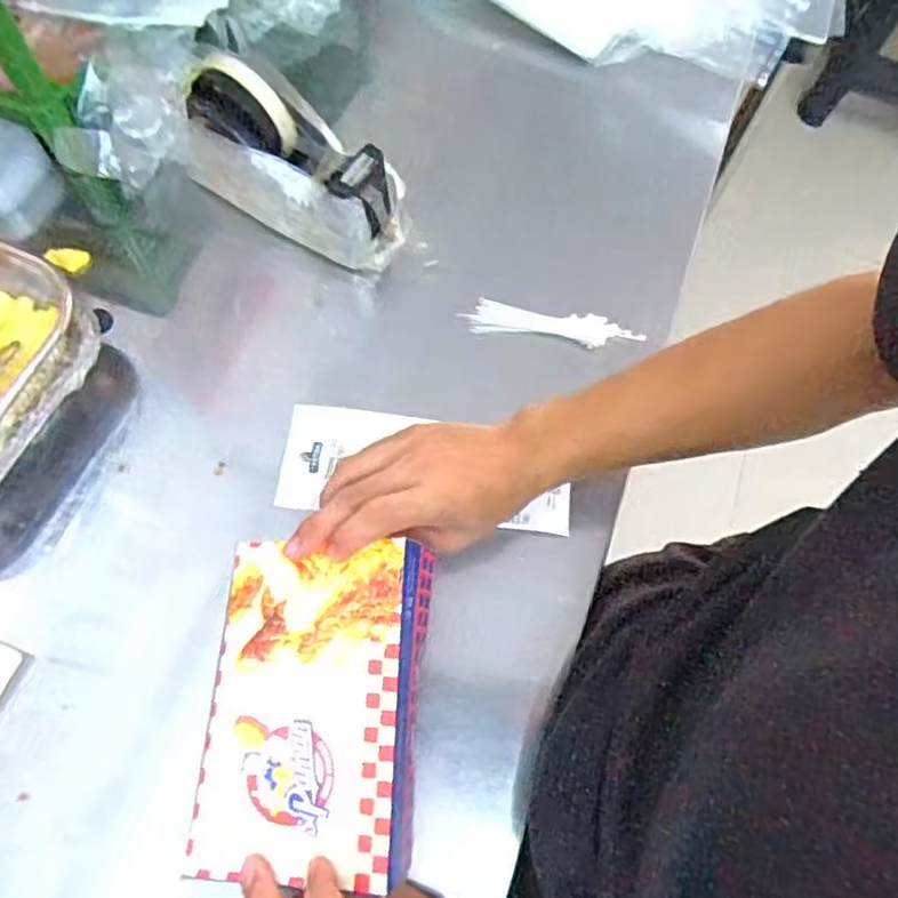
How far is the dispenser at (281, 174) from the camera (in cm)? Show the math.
Edges: (185, 97), (404, 237)
Actual size ≈ 20.1 cm
Size in the image = √((404 − 185)² + (237 − 97)²) = 260 px
Focal length ≈ 690 px
Distance from the camera = focal length × actual size / size in the image = 690 × 20.1 / 260 = 53.3 cm
